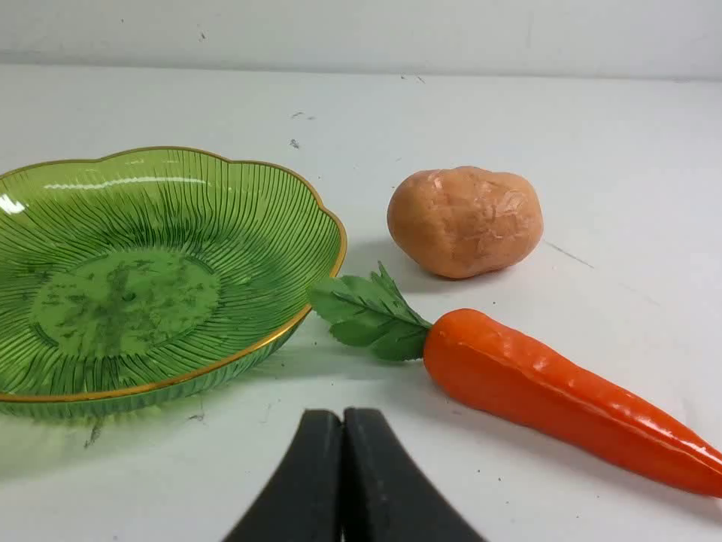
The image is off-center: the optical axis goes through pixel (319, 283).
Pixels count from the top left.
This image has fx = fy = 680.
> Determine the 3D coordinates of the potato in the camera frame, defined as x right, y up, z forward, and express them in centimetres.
(8.4, 3.8, 39.6)
